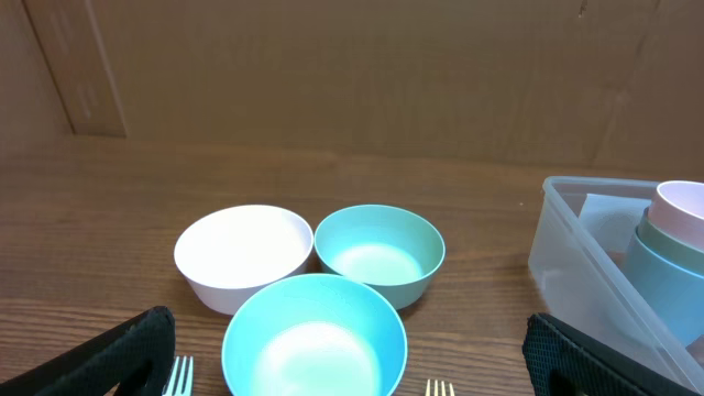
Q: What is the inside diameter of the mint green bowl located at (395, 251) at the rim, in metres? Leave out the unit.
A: 0.109
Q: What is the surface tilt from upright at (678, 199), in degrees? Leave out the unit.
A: 88
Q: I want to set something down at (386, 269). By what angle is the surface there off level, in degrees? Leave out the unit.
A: 2
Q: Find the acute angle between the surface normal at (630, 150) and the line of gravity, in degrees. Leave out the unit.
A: 90
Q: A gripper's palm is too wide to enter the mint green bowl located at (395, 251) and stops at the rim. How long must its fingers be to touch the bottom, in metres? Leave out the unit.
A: 0.045
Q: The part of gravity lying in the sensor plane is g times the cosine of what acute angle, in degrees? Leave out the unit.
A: 30
